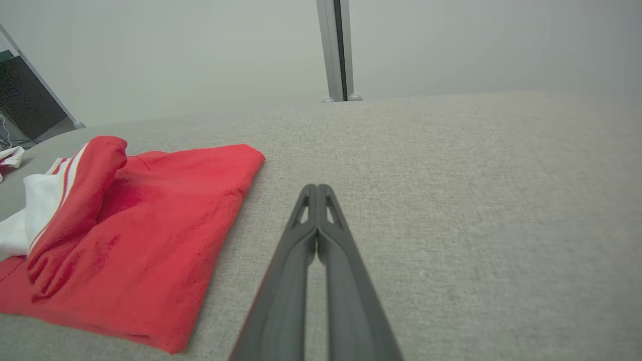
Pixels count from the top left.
Q: How far from the camera would you say the point at column 371, row 78 is?
A. 0.186 metres
B. 0.608 metres
C. 0.337 metres
A: B. 0.608 metres
Q: Is it the case that the point at column 170, row 67 lies farther from the camera than the point at column 192, row 200?
A. No
B. Yes
A: B. Yes
Q: For the log: distance between the point at column 371, row 78 and the point at column 391, row 234?
A. 0.064 metres
B. 0.537 metres
C. 0.130 metres
D. 0.264 metres
A: B. 0.537 metres
